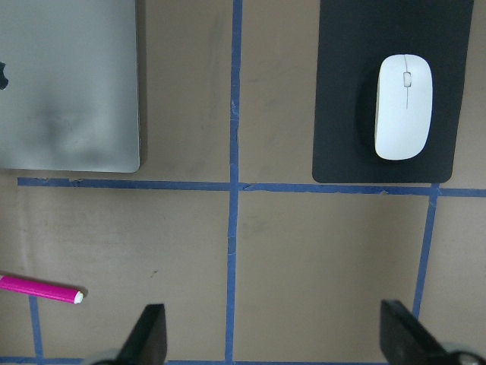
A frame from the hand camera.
How far must the jaws travel forward to reach the level of the pen at (14, 284)? 26 centimetres in the pointing direction.
Whether the pen at (14, 284) is to the gripper's right. Reply YES or NO. NO
